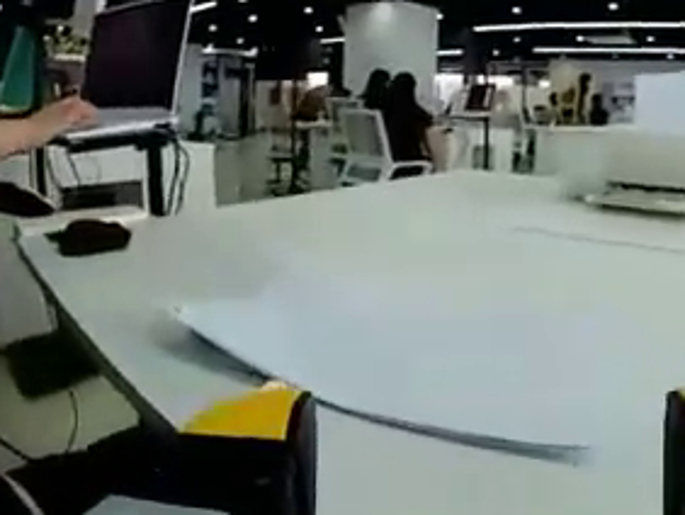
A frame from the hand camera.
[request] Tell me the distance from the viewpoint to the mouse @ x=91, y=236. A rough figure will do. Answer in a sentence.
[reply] Its depth is about 60 cm.
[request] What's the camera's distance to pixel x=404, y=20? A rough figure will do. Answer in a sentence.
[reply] The camera is 514 cm from pixel x=404, y=20.
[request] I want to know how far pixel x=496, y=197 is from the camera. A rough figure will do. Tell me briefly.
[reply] About 97 cm from the camera.
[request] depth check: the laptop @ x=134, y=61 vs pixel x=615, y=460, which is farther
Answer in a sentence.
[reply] My answer is the laptop @ x=134, y=61.
